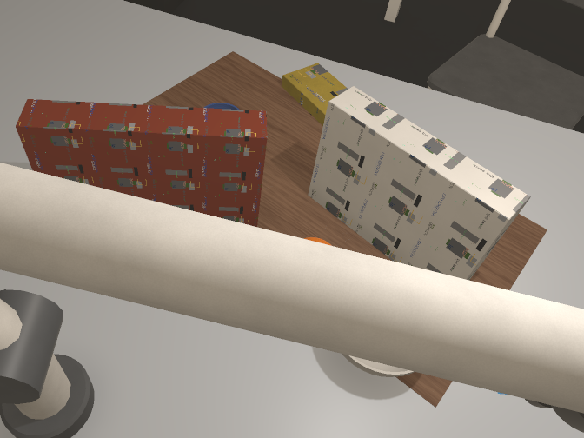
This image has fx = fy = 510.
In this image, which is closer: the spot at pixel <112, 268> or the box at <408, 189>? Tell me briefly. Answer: That's the spot at pixel <112, 268>.
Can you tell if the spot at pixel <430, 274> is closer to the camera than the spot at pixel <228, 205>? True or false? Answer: true
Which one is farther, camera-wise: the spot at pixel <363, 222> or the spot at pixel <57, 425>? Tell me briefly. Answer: I'd go with the spot at pixel <363, 222>.
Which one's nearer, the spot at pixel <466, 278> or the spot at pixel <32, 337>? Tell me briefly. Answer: The spot at pixel <32, 337> is closer.
